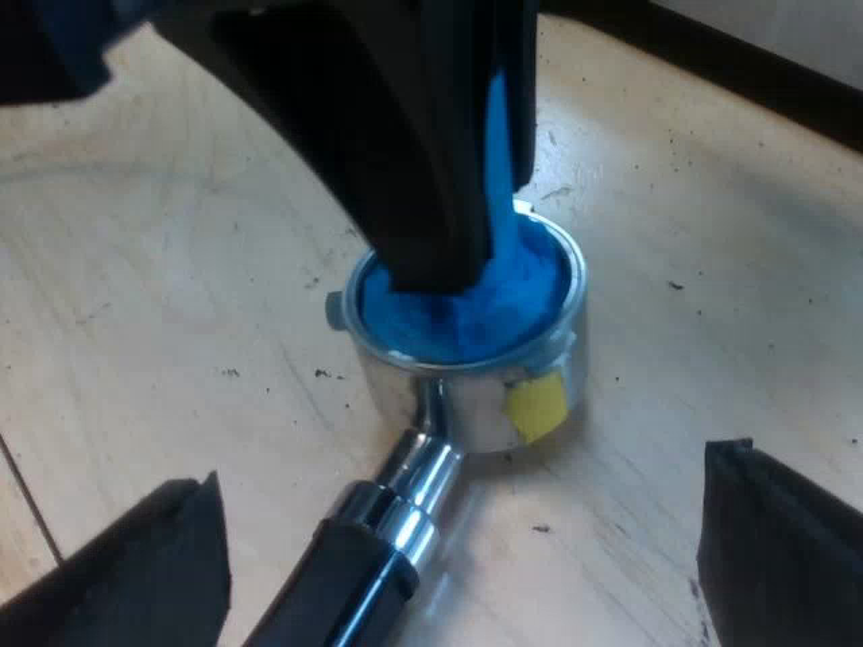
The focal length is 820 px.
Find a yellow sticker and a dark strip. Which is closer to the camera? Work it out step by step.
Yellow sticker: pixel (536, 405), depth ≈ 18.9 cm
Dark strip: pixel (755, 81), depth ≈ 28.7 cm
Comparison: 18.9 < 28.7
Closer to the camera: yellow sticker
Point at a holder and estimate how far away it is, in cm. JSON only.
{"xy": [472, 391], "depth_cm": 18.2}
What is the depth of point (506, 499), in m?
0.207
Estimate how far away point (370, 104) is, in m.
0.136
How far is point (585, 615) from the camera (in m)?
0.186
